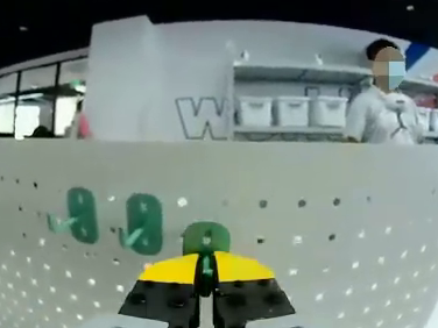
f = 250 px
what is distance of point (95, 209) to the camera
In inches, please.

approx. 6.3 in

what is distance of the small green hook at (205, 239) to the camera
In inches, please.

approx. 5.0 in

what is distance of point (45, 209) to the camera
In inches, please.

approx. 6.5 in

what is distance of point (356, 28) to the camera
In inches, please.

approx. 95.7 in

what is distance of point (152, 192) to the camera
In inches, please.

approx. 6.2 in

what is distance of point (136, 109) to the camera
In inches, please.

approx. 97.5 in

